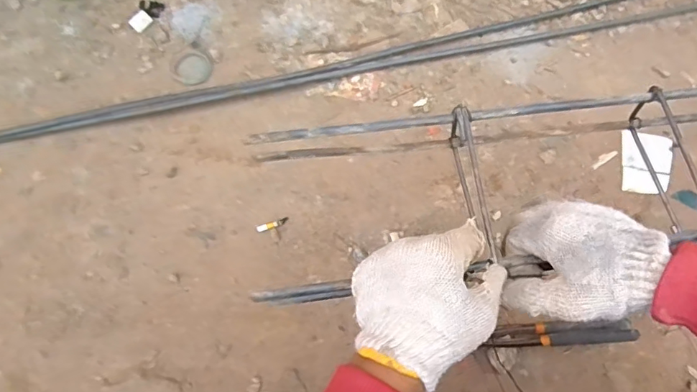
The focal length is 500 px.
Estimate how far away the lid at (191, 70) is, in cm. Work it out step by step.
Endpoints: (172, 67), (214, 67)
True size ≈ 6.5 cm
Size in pixels = 214 - 172 = 42 px
Distance from the camera = focal length · true size / size in pixels = 500 · 6.5 / 42 = 77.4 cm
